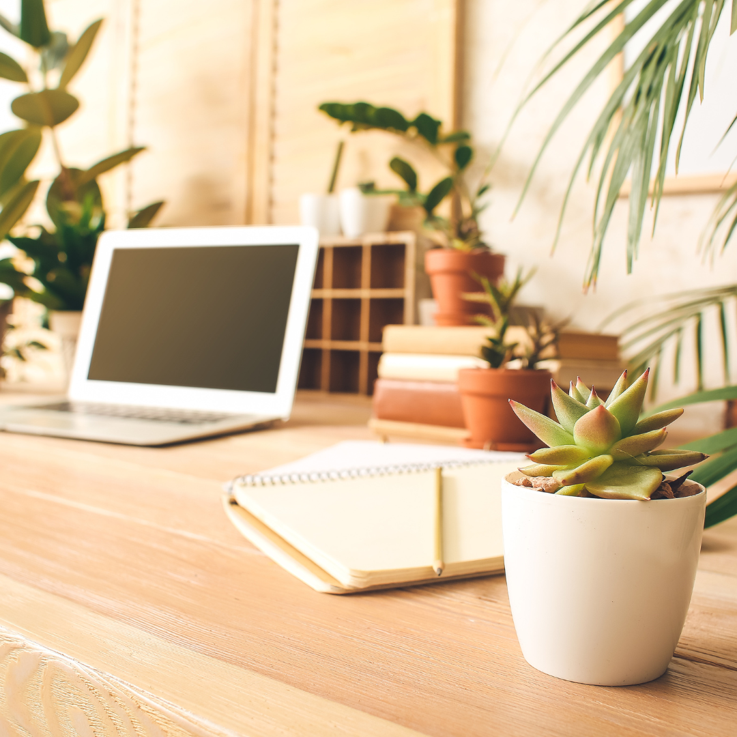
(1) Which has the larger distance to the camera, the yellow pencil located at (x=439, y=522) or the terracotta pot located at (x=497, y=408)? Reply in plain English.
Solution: Looking at the yellow pencil located at (x=439, y=522) and the terracotta pot located at (x=497, y=408), the one further back is the terracotta pot.
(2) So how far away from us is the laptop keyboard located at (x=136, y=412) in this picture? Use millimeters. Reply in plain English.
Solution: The laptop keyboard located at (x=136, y=412) sits 1248 mm from the camera.
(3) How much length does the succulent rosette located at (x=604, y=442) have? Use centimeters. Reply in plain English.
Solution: The overall length of the succulent rosette located at (x=604, y=442) works out to 10.0 cm.
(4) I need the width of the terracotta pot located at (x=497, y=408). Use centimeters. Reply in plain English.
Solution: Width-wise, the terracotta pot located at (x=497, y=408) comes in at 9.9 cm.
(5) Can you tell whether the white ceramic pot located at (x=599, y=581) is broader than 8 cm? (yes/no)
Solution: Yes.
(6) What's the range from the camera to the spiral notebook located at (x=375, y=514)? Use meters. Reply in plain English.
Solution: The camera is separated from the spiral notebook located at (x=375, y=514) by 0.699 m.
